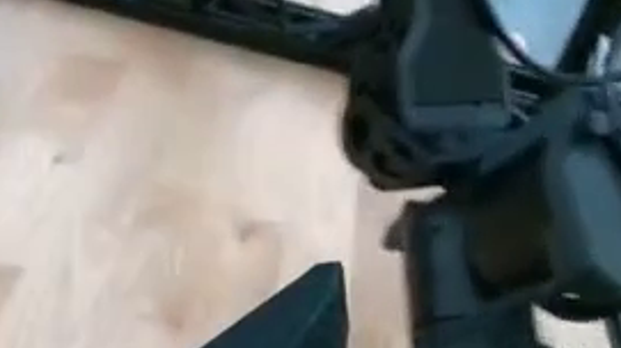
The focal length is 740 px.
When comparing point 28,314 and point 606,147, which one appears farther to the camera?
point 28,314

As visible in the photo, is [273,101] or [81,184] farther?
[273,101]

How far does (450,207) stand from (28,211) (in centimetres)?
27.6

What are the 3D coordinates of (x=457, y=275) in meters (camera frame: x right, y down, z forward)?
(0.062, 0.043, 0.309)

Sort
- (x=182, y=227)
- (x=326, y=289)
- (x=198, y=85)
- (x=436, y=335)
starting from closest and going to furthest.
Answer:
(x=326, y=289)
(x=436, y=335)
(x=182, y=227)
(x=198, y=85)

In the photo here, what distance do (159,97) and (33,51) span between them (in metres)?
0.099

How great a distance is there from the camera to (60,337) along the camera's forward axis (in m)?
0.412

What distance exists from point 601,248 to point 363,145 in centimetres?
12.7

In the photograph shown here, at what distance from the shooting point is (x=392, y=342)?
455 millimetres

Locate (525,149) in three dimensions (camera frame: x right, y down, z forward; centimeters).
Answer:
(8.3, -0.9, 27.6)

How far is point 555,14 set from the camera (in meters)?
2.832

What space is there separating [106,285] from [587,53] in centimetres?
44.3

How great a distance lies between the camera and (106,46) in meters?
0.618

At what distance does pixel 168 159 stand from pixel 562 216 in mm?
339

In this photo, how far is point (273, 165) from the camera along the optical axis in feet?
1.817

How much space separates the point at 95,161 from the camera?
0.518 metres

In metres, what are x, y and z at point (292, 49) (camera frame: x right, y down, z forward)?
(-0.014, -0.110, 0.662)

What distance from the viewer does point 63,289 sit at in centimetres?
43.5

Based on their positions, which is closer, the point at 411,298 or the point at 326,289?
the point at 326,289

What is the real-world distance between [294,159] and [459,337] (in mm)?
287

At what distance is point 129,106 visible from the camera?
567mm

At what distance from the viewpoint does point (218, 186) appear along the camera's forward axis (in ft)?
1.722

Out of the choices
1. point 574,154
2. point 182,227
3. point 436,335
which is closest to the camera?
point 574,154
